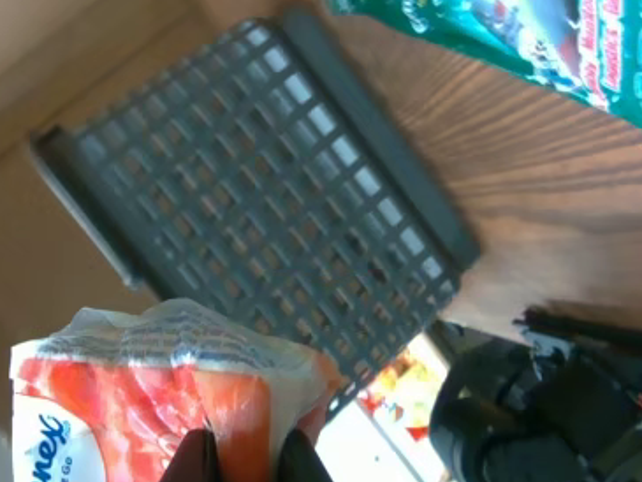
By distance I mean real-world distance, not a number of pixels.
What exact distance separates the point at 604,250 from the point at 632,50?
0.193m

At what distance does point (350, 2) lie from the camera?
0.401 metres

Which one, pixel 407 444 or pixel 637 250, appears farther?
pixel 407 444

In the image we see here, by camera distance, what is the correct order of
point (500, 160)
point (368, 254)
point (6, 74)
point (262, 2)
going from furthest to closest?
point (6, 74) → point (262, 2) → point (368, 254) → point (500, 160)

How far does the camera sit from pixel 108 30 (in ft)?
3.176

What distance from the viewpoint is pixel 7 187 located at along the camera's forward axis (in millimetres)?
946

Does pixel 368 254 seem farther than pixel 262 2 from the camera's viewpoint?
No

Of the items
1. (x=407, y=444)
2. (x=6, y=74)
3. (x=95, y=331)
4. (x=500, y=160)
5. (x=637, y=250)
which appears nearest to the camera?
(x=95, y=331)

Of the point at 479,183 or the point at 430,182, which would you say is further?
the point at 430,182

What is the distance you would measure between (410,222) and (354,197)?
0.200 ft

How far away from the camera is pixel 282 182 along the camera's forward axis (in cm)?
52.6

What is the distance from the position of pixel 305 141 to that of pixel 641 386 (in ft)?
1.059

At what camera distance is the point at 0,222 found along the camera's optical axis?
94.0 centimetres

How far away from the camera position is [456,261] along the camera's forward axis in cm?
57.8

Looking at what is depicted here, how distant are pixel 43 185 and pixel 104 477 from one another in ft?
3.182

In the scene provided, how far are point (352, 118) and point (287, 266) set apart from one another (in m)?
0.153

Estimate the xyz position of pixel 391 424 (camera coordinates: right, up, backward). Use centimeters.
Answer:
(29.8, -80.1, -253.2)

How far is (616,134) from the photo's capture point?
302mm

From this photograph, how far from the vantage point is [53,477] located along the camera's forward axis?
103 mm

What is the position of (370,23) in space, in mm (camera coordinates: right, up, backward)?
(36, 165, -441)

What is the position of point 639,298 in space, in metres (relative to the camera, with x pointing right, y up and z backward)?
(0.205, -0.037, -0.396)

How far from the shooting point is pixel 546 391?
43.6 cm

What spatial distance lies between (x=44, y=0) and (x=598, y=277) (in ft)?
2.861
